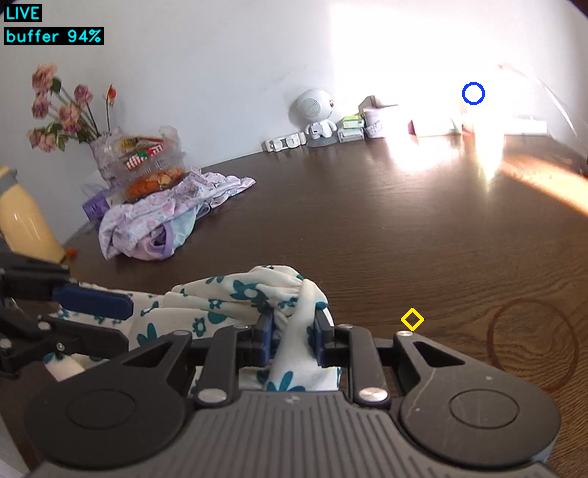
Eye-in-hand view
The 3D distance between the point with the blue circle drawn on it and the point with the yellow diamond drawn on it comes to 21.6 in.
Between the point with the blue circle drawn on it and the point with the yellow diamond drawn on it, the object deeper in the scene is the point with the blue circle drawn on it.
